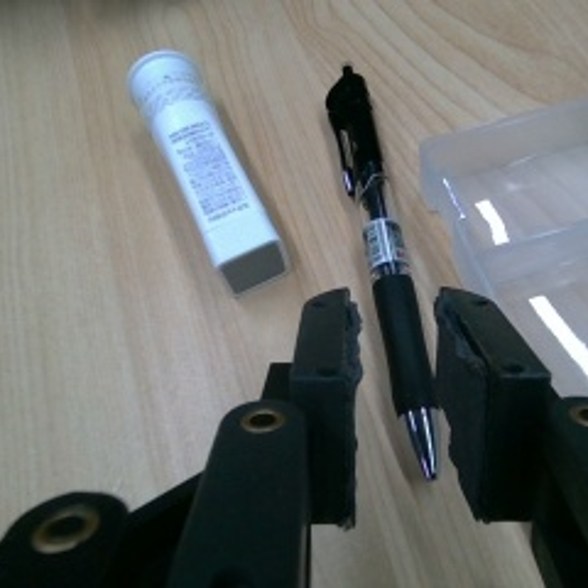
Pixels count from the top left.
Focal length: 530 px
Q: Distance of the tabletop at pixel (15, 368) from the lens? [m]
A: approximately 0.155 m
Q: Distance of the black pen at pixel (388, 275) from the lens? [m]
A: approximately 0.141 m
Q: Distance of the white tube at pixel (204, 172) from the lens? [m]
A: approximately 0.157 m
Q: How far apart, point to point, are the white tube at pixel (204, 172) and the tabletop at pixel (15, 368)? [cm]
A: approximately 8.0 cm
